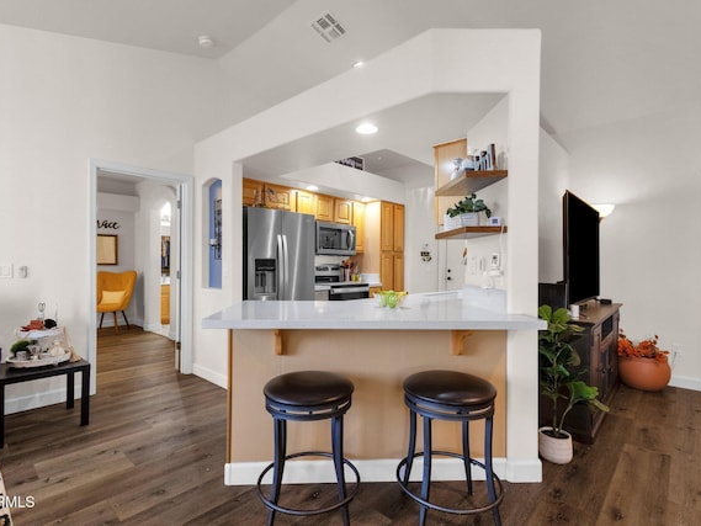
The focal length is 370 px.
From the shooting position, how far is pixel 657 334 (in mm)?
3749

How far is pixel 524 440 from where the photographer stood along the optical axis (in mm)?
2050

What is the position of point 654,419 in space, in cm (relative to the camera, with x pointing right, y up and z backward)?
(232, -120, -291)

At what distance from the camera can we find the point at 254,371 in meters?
2.02

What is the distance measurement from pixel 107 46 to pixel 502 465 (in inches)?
176

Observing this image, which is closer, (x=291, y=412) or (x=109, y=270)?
(x=291, y=412)

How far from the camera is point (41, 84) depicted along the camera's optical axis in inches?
117

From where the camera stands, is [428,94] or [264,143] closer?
[428,94]

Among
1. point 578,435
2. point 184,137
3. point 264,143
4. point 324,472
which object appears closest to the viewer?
point 324,472

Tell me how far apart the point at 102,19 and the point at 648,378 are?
5.65m

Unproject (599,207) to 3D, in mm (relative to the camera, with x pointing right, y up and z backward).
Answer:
(2533, 565, -3870)

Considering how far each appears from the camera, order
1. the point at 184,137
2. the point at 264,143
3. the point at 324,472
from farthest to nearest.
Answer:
the point at 184,137
the point at 264,143
the point at 324,472

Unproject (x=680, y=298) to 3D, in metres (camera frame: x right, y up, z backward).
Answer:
(3.13, -0.34, -3.62)

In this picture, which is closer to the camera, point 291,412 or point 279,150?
point 291,412

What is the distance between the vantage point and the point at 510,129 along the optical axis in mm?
2042

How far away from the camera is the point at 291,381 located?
5.60 feet

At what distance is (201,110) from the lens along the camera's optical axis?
390cm

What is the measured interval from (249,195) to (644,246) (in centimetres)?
408

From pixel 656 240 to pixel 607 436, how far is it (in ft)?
7.14

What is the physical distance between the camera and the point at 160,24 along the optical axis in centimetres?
318

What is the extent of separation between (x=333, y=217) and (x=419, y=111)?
308cm

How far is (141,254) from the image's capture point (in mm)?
6656

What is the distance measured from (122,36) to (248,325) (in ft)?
10.5
